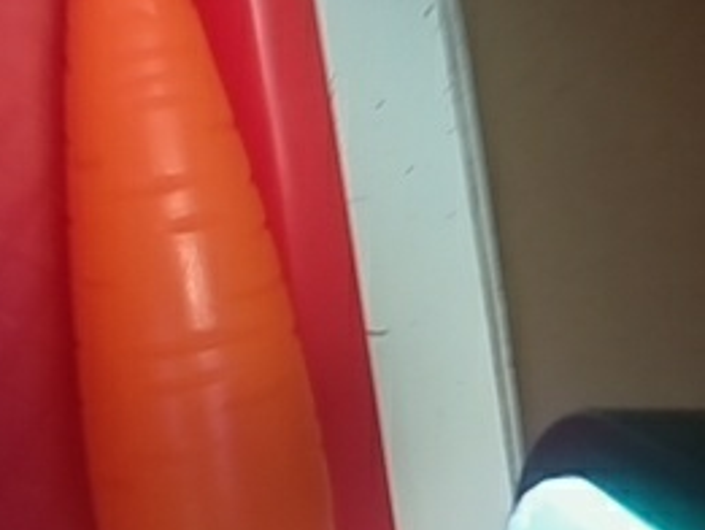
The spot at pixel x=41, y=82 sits 0.104 metres from the camera.
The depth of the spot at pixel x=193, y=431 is 0.091 metres.
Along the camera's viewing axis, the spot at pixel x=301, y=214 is 0.099 metres out.
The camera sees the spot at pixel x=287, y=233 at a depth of 0.099 metres.
